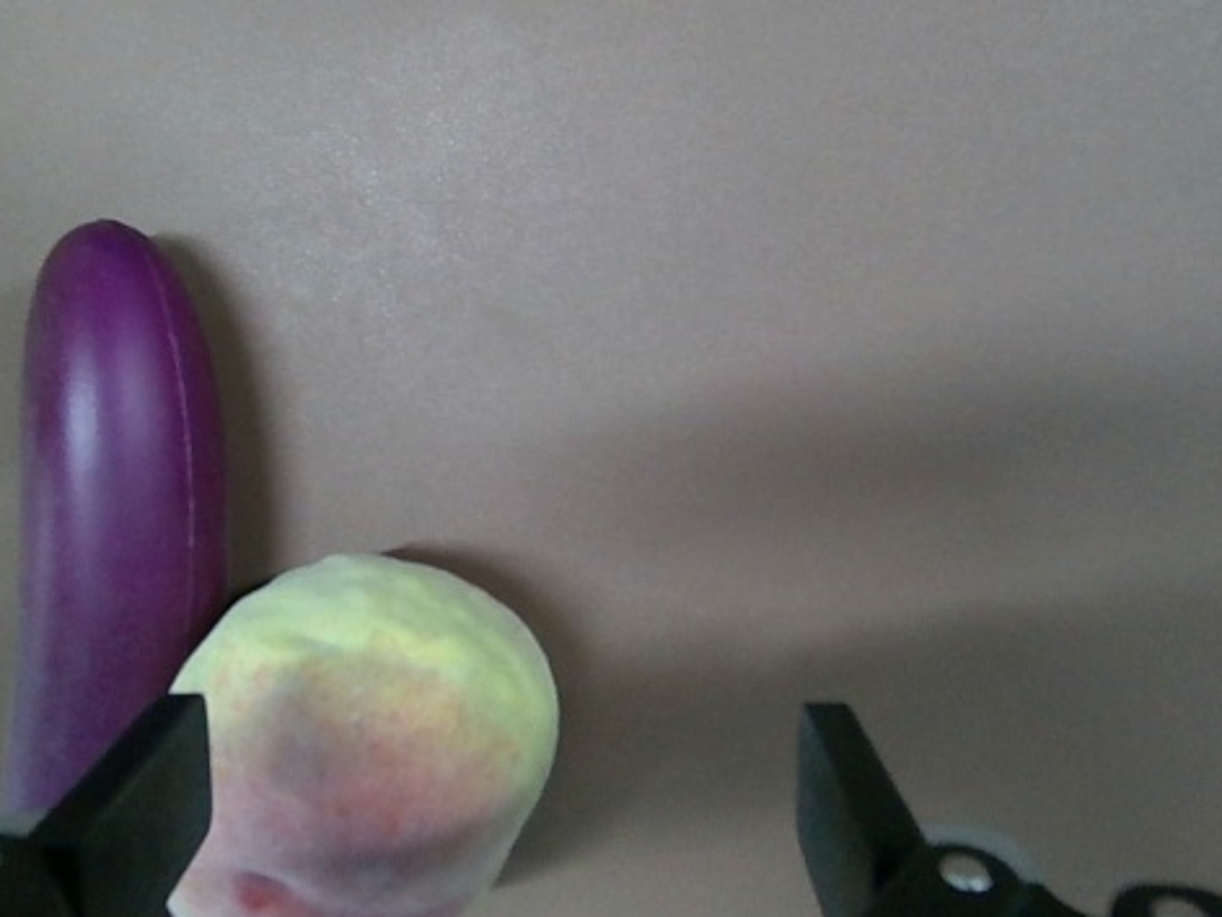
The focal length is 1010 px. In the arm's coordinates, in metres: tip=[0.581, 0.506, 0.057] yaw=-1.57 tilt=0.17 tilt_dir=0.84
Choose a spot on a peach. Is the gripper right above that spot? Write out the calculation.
Peach: pixel (384, 716)
Where the gripper would land: (532, 682)
Error right in the image ≈ -0.021 m
Error up in the image ≈ 0.001 m
Image right, in the arm's axes = (cos(yaw), sin(yaw)) = (cos(-1.57), sin(-1.57)) = (0.001, -1.000)
Image up, in the arm's axes = (-sin(yaw), cos(yaw)) = (1.000, 0.001)
Move = error right * image right + error up * image up = -0.021 * (0.001, -1.000) + 0.001 * (1.000, 0.001) = (0.001, 0.021) m
Goal = tip + move = (0.581, 0.506) + (0.001, 0.021) = (0.582, 0.527) m
Distance to move = sqrt(0.001^2 + 0.021^2) = 0.021 m
Lined up (within 0.02 m)? 0.021 >= 0.02, so no
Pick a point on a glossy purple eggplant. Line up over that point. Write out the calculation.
Glossy purple eggplant: pixel (125, 480)
Where the gripper would land: (532, 682)
Error right in the image ≈ -0.082 m
Error up in the image ≈ 0.037 m
Image right, in the arm's axes = (cos(yaw), sin(yaw)) = (cos(-1.57), sin(-1.57)) = (0.001, -1.000)
Image up, in the arm's axes = (-sin(yaw), cos(yaw)) = (1.000, 0.001)
Move = error right * image right + error up * image up = -0.082 * (0.001, -1.000) + 0.037 * (1.000, 0.001) = (0.037, 0.082) m
Goal = tip + move = (0.581, 0.506) + (0.037, 0.082) = (0.618, 0.588) m
Distance to move = sqrt(0.037^2 + 0.082^2) = 0.090 m
Lined up already (within 0.02 m)? 0.090 >= 0.02, so no
